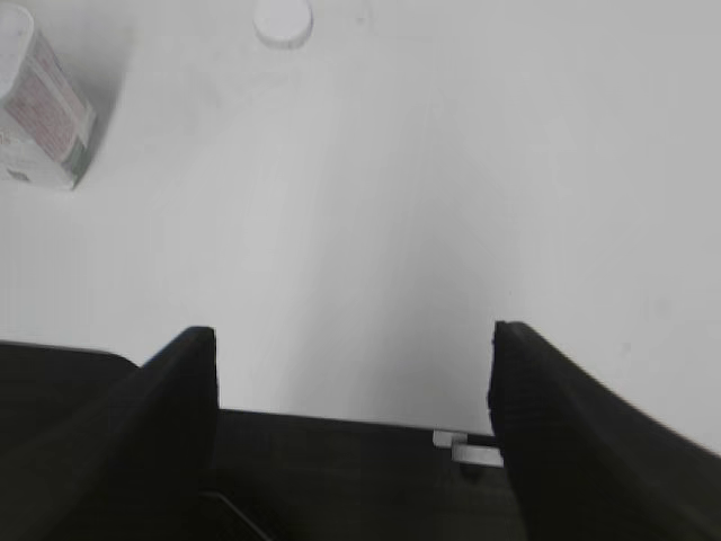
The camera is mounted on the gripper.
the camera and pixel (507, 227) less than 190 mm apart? nope
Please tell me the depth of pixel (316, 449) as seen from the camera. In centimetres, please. 100.9 cm
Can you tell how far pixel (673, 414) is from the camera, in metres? 0.318 m
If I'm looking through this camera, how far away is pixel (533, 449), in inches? 3.9 in
